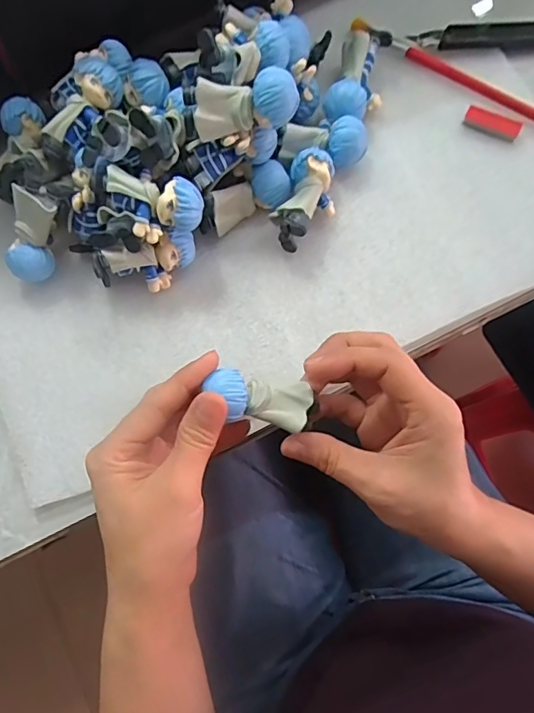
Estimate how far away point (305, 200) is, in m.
0.299
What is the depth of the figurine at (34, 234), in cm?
31.3
